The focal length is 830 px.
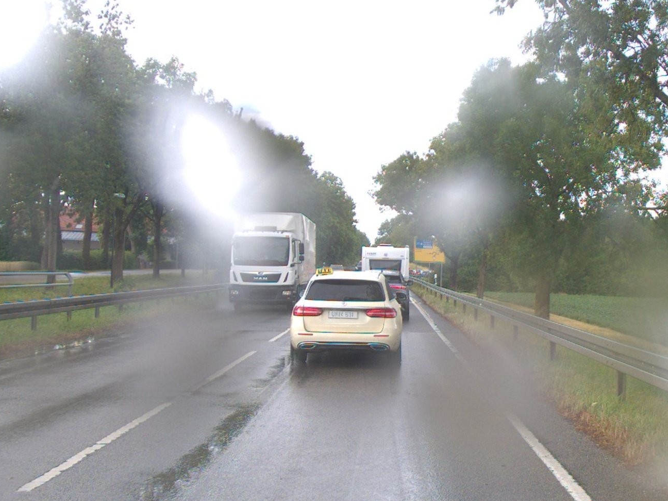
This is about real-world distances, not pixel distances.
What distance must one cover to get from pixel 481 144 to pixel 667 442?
20885 millimetres

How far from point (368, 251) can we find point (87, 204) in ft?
41.8

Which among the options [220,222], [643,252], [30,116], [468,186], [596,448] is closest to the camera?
[596,448]

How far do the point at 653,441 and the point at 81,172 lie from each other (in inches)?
1385

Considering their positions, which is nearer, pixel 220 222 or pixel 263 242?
pixel 263 242

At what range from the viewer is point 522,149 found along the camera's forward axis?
84.7 feet

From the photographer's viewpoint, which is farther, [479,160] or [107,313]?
[479,160]

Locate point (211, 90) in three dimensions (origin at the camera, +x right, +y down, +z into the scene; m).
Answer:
(-7.73, -9.63, 53.71)

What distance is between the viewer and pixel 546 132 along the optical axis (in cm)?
2594

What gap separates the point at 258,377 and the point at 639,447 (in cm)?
628

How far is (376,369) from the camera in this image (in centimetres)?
1284

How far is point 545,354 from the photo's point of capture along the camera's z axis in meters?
13.9

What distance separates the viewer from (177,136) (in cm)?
5019

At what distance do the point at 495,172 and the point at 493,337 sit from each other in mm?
12989

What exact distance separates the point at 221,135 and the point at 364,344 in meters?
42.6

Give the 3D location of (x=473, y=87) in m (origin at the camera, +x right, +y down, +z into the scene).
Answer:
(5.19, -5.76, 30.77)

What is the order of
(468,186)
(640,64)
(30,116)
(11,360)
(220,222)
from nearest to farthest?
(640,64) < (11,360) < (468,186) < (30,116) < (220,222)

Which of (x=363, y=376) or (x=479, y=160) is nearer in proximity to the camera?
(x=363, y=376)

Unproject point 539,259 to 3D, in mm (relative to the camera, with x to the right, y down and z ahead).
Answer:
(6867, 267, 27308)

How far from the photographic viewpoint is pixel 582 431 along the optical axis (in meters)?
7.89

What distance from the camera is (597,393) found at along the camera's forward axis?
30.5ft

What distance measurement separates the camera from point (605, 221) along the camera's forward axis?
2565 centimetres

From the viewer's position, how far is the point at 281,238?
30.7 m
